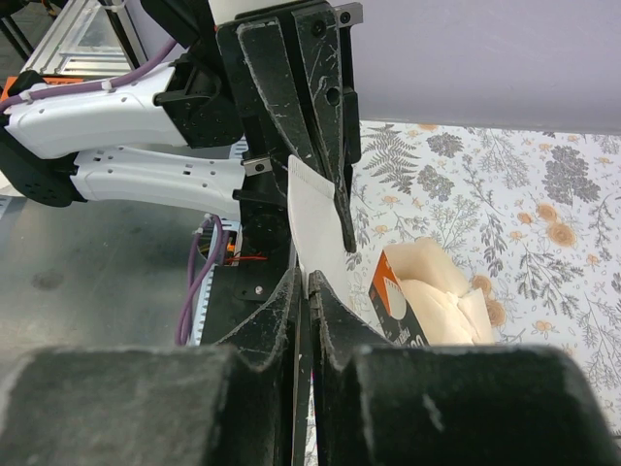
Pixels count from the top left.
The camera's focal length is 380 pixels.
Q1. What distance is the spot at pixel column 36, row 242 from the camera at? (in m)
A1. Estimated at 0.562 metres.

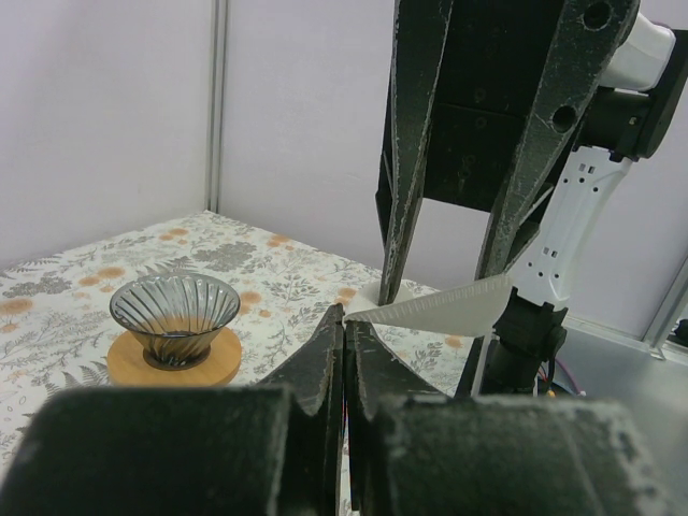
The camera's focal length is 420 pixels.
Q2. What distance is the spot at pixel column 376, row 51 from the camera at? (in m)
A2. Estimated at 0.830 metres.

